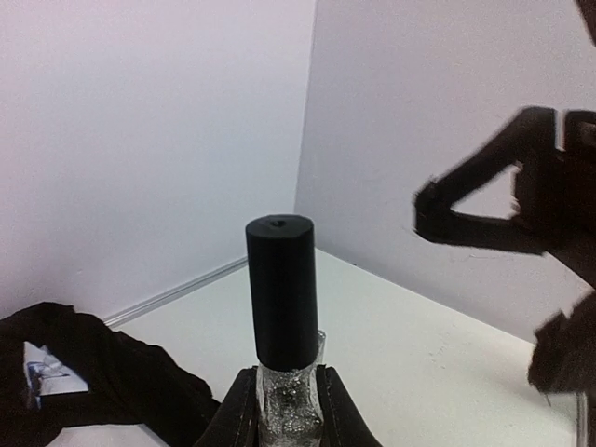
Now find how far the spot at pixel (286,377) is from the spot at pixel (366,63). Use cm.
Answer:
66.8
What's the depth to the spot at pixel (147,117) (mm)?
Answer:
442
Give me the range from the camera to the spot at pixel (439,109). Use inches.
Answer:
21.3
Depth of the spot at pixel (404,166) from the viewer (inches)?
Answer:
24.3
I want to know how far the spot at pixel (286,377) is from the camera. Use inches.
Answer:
3.0
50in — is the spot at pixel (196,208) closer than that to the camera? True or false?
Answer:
true
